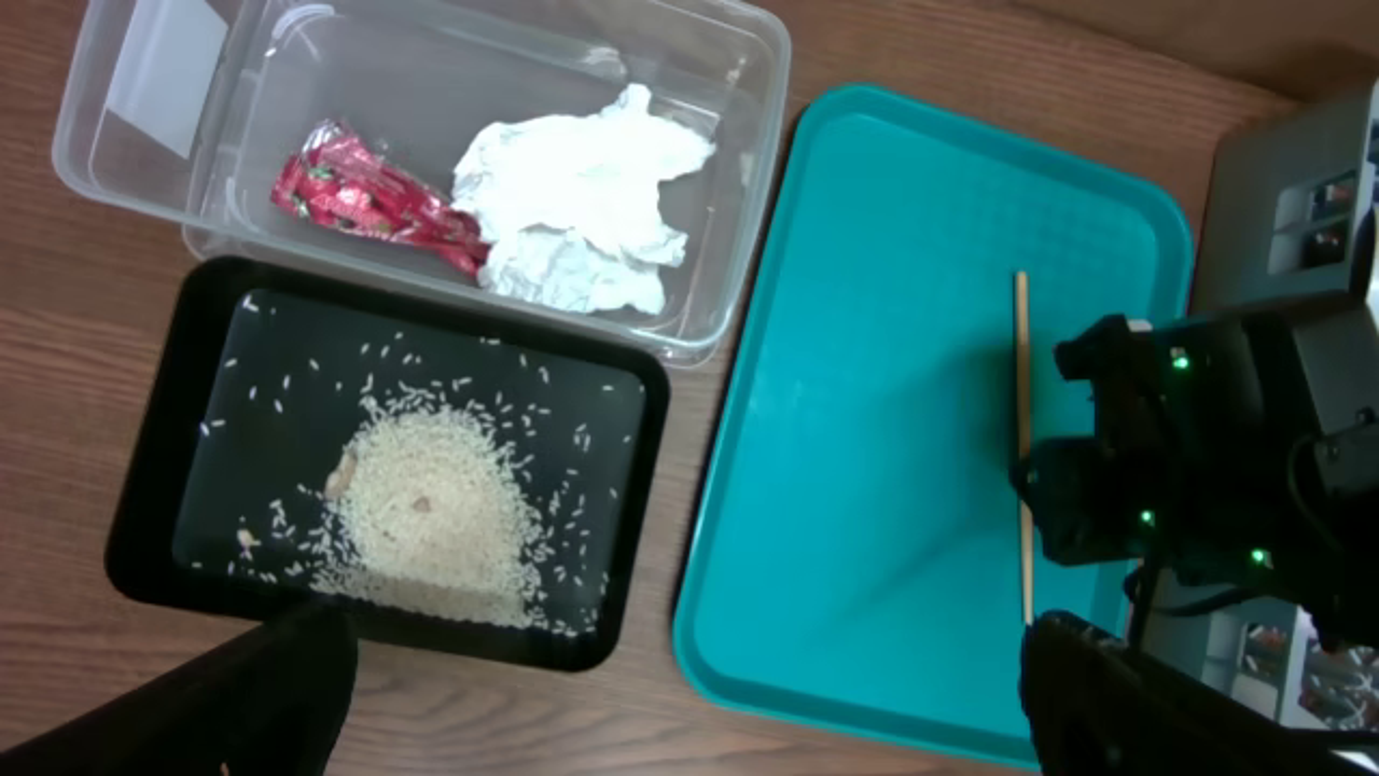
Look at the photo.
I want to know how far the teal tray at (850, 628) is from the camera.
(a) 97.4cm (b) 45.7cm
(b) 45.7cm
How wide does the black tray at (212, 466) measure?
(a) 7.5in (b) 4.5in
(a) 7.5in
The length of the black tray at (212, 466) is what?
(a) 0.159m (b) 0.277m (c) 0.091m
(b) 0.277m
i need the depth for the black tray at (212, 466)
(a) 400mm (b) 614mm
(a) 400mm
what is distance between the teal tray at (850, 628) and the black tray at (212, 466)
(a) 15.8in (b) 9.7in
(a) 15.8in
